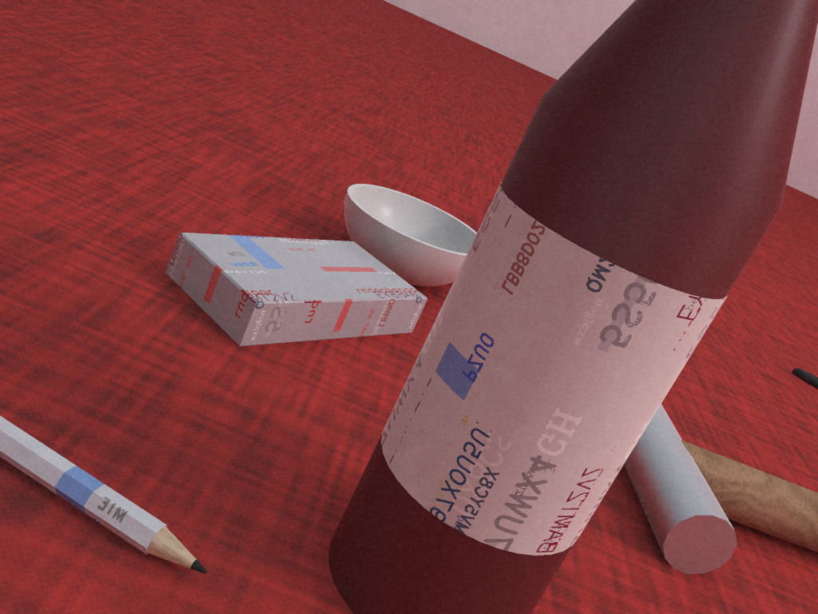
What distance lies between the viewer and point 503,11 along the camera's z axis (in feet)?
11.296

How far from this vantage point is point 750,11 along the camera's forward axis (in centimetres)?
16.3

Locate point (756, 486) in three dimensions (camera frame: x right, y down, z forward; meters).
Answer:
(0.147, 0.076, 0.346)

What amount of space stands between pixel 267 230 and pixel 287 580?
259 millimetres

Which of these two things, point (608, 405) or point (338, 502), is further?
point (338, 502)

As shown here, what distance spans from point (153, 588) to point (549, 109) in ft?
0.478

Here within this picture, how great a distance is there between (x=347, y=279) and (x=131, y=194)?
0.416ft

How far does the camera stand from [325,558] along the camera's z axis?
0.231m

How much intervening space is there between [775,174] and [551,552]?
0.340 feet

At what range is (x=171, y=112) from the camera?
22.69 inches

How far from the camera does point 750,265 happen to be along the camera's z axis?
1048mm

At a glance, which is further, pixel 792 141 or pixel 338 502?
pixel 338 502

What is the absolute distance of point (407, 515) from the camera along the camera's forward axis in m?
0.204

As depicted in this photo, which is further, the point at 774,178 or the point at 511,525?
the point at 511,525

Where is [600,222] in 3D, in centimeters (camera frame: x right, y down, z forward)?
(4.0, -1.8, 17.0)

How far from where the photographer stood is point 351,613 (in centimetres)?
21.6

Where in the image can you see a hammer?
(696,509)

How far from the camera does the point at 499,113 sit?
4.705 feet
